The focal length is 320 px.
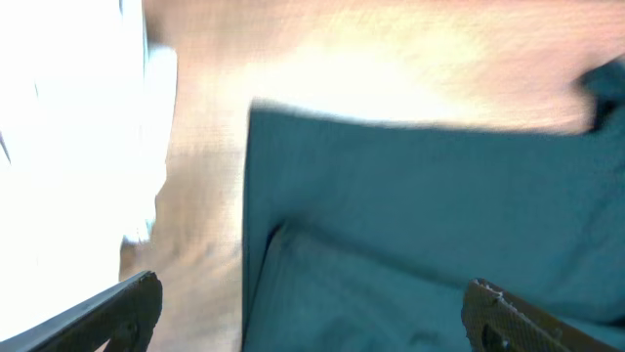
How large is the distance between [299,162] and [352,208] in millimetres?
69

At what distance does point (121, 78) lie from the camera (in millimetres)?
225

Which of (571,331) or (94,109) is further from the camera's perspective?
(94,109)

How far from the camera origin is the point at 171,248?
28.5cm

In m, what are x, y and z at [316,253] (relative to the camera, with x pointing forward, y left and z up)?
(0.304, -0.003, -0.074)

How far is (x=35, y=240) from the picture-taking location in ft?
0.665

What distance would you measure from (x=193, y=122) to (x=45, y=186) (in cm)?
12.4

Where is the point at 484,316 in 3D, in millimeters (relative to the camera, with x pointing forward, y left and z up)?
(84, -46, -37)

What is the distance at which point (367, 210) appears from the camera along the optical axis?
31.6 centimetres

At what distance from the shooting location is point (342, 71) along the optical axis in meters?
0.323

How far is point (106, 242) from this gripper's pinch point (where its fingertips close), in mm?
200

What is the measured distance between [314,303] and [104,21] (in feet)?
0.913

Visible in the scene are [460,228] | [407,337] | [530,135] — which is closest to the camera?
[407,337]

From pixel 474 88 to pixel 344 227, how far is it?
210 mm

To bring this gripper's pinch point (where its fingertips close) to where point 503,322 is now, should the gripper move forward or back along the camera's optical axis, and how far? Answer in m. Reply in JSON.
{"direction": "back", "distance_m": 0.019}

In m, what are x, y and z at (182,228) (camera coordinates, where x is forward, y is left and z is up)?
(0.288, 0.119, -0.047)

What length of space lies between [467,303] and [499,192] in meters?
0.292

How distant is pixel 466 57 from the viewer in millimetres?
347

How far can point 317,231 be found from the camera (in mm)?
307

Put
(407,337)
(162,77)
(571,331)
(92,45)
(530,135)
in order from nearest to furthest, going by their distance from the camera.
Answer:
(571,331), (92,45), (162,77), (407,337), (530,135)

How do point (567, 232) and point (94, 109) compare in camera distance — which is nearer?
point (94, 109)

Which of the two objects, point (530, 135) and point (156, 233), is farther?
point (530, 135)

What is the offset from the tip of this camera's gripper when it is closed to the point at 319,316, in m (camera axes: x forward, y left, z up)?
(0.204, -0.007, -0.098)

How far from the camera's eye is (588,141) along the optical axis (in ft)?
1.194

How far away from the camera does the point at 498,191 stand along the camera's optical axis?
341 millimetres

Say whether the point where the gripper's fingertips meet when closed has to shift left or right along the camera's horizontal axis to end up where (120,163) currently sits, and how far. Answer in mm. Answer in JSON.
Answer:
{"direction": "left", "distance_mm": 141}

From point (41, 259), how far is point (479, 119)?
15.83 inches
